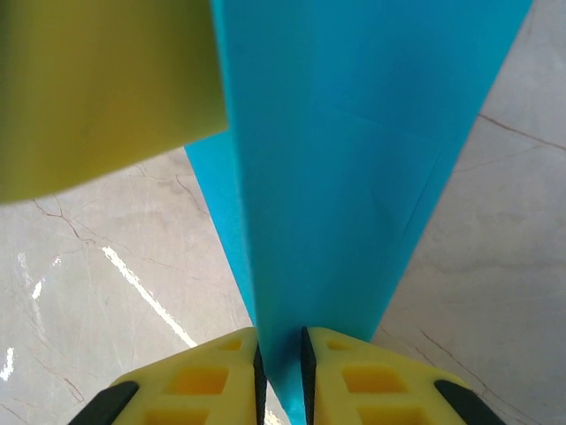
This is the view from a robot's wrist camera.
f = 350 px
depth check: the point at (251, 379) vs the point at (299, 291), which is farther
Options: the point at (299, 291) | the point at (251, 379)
the point at (299, 291)
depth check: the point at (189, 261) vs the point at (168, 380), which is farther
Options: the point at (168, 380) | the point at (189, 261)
the point at (189, 261)
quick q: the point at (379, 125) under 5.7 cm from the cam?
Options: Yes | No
No
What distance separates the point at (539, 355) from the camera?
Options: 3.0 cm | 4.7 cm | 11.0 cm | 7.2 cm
7.2 cm
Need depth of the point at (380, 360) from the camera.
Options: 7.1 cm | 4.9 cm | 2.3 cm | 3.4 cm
7.1 cm
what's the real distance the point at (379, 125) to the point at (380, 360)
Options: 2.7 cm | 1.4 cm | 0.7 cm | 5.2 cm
5.2 cm
